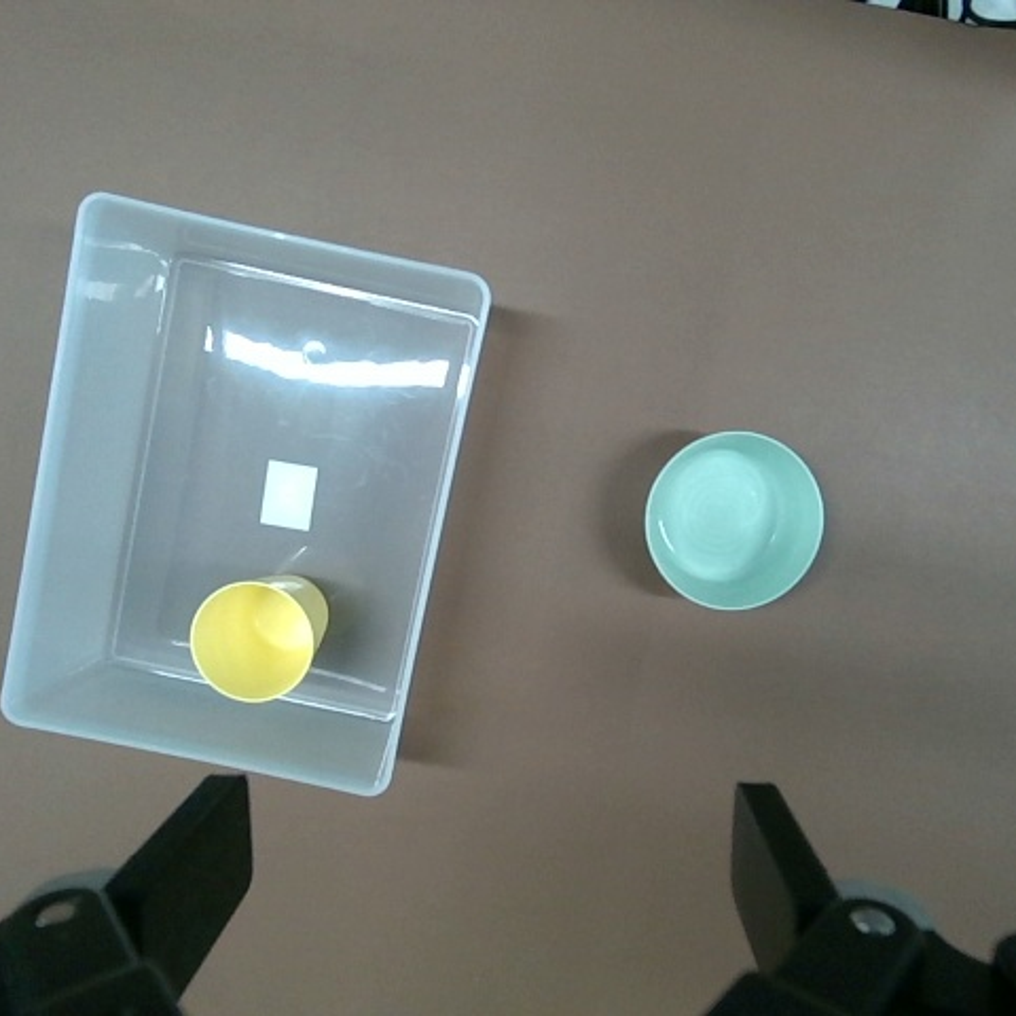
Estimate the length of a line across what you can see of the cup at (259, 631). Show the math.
Physical size ≈ 8.0 cm
Edges: (259, 578), (259, 701)
Apparent size = 701 - 578 = 123 px
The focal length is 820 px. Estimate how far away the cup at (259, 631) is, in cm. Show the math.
Depth = focal length * physical size / apparent size = 820 * 8.0 / 123 = 53.3 cm
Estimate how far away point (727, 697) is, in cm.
60.1
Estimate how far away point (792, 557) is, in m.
0.565
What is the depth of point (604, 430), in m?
0.582
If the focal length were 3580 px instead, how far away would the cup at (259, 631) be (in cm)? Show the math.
Depth = focal length * physical size / apparent size = 3580 * 8.0 / 123 = 232.8 cm
